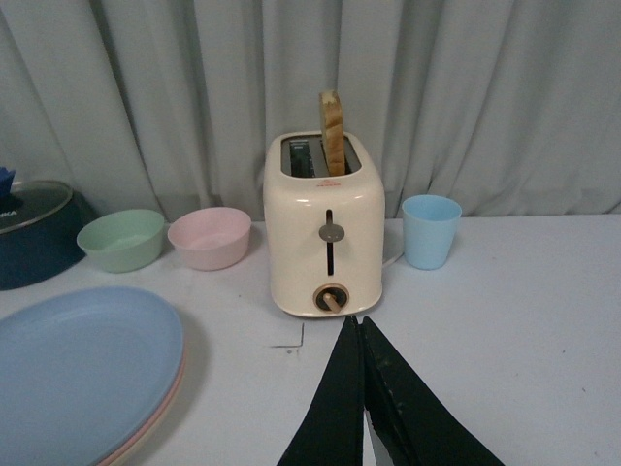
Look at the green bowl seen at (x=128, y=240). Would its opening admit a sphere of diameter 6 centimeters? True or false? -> true
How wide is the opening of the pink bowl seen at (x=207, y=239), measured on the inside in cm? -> 12
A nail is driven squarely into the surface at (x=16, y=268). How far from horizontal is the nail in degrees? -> 6
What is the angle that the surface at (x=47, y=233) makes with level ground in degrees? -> 87
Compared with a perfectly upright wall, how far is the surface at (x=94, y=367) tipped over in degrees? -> 87
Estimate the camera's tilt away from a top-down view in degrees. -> 59
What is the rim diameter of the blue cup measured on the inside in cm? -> 7
